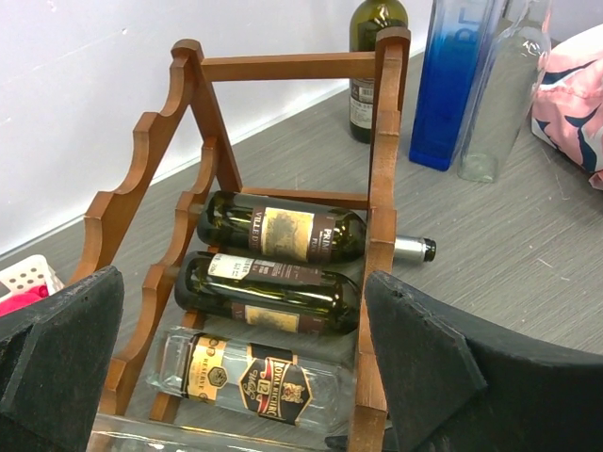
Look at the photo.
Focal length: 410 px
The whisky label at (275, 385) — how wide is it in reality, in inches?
2.6 in
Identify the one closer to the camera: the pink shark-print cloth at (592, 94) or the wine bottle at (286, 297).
The wine bottle
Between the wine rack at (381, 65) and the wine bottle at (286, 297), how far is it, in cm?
24.5 cm
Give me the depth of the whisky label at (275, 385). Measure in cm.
38.3 cm
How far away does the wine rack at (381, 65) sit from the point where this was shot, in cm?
37.2 cm
